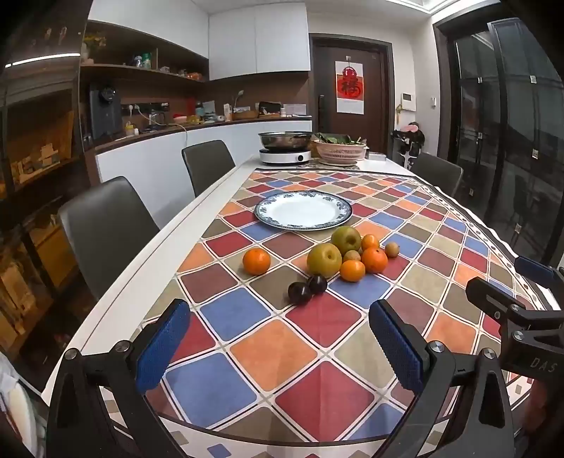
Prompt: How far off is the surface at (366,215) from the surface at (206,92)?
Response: 7.9 feet.

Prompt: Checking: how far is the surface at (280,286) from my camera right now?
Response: 0.9 feet.

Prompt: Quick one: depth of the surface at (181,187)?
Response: 4.3 feet.

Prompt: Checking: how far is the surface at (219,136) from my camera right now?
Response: 5.9 feet.

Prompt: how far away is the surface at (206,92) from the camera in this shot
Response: 6.4 feet.

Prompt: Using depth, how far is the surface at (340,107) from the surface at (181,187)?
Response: 6.4 feet.

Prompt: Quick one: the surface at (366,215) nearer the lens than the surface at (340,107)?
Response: Yes.

